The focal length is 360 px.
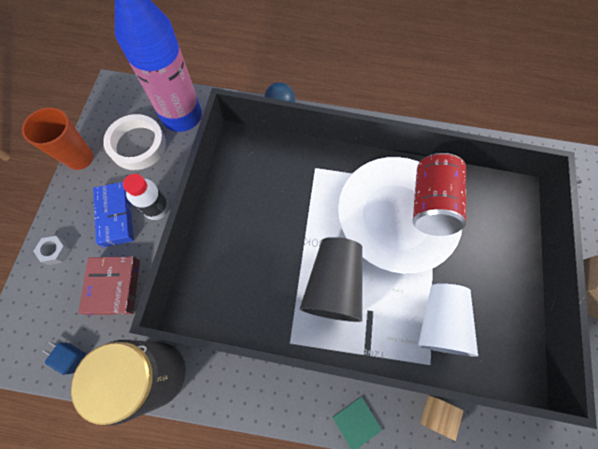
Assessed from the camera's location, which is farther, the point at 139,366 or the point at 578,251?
the point at 578,251

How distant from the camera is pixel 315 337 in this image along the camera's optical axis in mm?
537

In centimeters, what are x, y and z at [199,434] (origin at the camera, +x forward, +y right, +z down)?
(104.2, -29.0, 61.2)

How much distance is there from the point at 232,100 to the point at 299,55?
1.063m

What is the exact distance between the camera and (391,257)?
57.0cm

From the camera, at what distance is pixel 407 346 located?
0.536m

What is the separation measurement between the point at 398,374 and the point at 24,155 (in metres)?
1.496

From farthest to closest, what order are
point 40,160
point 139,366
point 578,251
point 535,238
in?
point 40,160 → point 535,238 → point 578,251 → point 139,366

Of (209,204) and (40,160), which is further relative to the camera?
(40,160)

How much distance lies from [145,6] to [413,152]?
0.468m

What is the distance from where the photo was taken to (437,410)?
1.570 ft

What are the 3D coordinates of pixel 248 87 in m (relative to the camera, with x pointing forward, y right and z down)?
(1.464, -0.209, -0.561)

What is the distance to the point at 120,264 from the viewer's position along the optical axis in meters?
0.542

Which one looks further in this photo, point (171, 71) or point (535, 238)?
point (535, 238)

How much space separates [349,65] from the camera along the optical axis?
1.517m

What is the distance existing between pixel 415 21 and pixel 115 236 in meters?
1.627

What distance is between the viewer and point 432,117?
4.727 ft

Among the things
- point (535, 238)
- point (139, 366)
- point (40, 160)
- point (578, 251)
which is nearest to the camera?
point (139, 366)

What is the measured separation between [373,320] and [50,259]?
1.649ft

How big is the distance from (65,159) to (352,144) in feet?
1.587

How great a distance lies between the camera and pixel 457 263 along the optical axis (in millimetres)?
582

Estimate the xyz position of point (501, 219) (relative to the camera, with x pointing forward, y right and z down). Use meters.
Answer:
(0.611, 0.346, -0.009)

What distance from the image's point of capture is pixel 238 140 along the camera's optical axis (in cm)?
64.8
